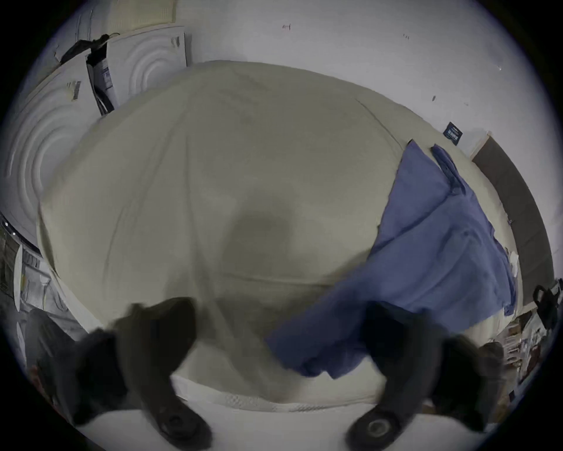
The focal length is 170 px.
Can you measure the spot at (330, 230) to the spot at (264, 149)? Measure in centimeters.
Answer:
Roughly 11.9 cm in a straight line.
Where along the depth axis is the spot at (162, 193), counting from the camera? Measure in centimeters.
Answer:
It's roughly 13.6 cm from the lens.
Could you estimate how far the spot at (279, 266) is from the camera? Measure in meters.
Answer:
It's 0.120 m away.
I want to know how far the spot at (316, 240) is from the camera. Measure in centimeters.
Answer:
It's roughly 13.4 cm from the lens.
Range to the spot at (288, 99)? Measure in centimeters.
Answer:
Around 27.2 cm.
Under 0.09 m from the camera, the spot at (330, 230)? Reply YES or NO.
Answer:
NO
